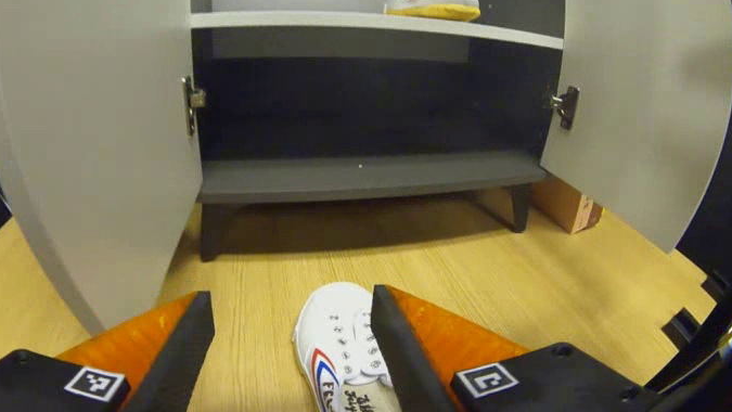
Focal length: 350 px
> Depth-wise, pixel column 501, row 359 or pixel column 219, row 339: which comes first? Tell me briefly.
Pixel column 501, row 359, it seems.
> distance from camera to pixel column 466, row 179? Tell me briefly.
Around 443 millimeters.
> How much distance lies between pixel column 501, row 359 and pixel column 334, row 182, point to point? Tell me briefly.
338 millimeters
> What's the range from the camera to pixel column 334, row 182? Tell me briefly.
Roughly 411 millimeters from the viewpoint.
> Is it the case that pixel column 348, row 360 is closer to the camera than pixel column 343, row 1?
Yes
> camera to pixel column 431, row 12 distance pls
Tell me briefly.
335 millimeters.
> Based on this photo, what's the distance between pixel column 466, row 179 and pixel column 343, row 1? Answer in a sentence.
I'd say 389 millimeters.
